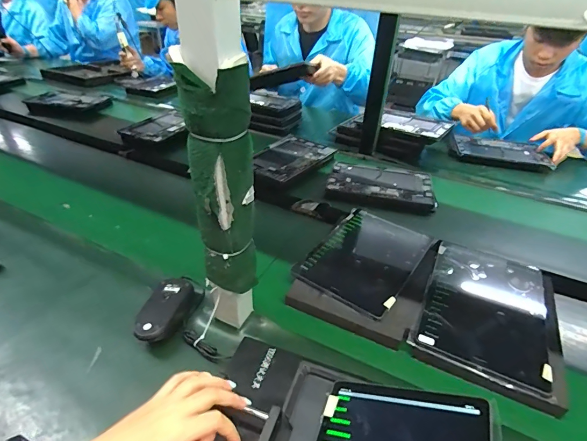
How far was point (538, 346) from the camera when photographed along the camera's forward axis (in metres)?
0.487

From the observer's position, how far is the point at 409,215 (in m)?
0.834

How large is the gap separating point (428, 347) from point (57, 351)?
511mm

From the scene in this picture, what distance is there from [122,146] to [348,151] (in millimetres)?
660

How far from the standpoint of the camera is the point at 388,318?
1.706 ft

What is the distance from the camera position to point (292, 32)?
1.451 metres

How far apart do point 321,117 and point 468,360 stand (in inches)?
47.09

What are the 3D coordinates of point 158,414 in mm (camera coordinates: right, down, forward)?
(-127, 183, 333)

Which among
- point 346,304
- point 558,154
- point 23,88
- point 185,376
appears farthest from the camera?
point 23,88

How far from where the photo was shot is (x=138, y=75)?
1.547 metres

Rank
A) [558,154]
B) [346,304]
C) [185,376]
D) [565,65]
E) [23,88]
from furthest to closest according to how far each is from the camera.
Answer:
1. [23,88]
2. [565,65]
3. [558,154]
4. [346,304]
5. [185,376]

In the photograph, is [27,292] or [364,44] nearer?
[27,292]

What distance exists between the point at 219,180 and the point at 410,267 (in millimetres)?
392

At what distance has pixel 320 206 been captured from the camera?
794mm

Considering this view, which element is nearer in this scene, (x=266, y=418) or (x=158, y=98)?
(x=266, y=418)

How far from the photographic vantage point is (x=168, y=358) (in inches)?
18.90

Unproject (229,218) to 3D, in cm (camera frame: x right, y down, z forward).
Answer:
(-7.1, -0.3, 39.5)

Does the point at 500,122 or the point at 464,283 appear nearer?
the point at 464,283

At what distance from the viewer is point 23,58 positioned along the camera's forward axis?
1.698 meters

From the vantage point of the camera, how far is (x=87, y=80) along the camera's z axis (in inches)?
58.25

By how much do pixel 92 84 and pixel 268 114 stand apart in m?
0.845

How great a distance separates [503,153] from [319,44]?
782mm

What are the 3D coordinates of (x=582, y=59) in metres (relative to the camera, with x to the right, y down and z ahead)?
(0.914, -0.508, 1.119)
